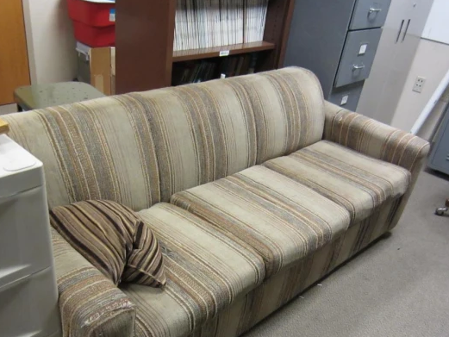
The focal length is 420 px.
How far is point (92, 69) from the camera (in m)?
3.02
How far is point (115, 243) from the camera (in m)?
1.26
